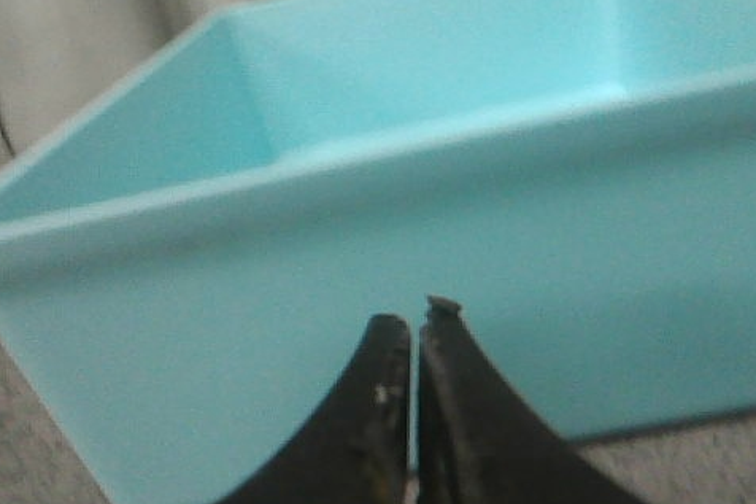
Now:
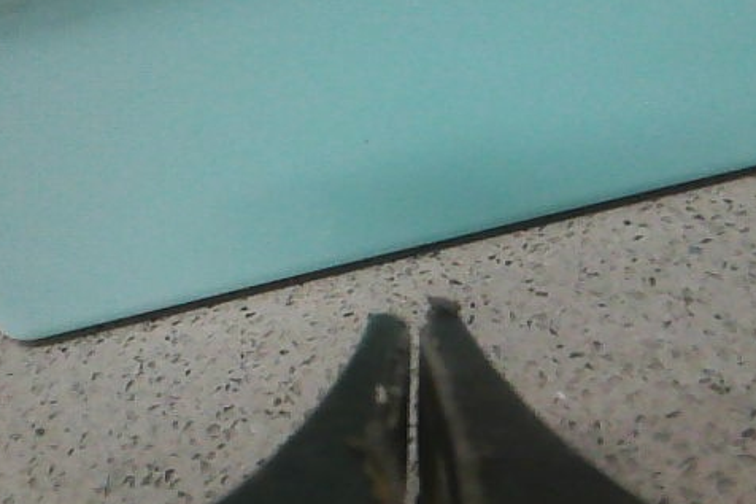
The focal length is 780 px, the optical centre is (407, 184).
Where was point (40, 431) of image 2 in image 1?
out of view
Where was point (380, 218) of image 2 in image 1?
hidden
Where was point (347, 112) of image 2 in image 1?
hidden
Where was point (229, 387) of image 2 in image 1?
out of view
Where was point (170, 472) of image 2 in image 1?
out of view
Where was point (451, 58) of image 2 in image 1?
[556, 291]
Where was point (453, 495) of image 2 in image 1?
on the gripper
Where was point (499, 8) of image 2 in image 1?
[601, 253]
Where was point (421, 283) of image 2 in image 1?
hidden
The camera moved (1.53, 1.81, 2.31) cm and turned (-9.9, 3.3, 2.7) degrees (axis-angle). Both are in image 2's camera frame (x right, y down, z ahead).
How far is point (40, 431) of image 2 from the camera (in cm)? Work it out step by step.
Same point in image 1: out of view, so can't triangulate
Depth ≈ 18.2 cm
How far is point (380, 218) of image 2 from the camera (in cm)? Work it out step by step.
Same point in image 1: hidden, so can't triangulate
Depth ≈ 19.0 cm
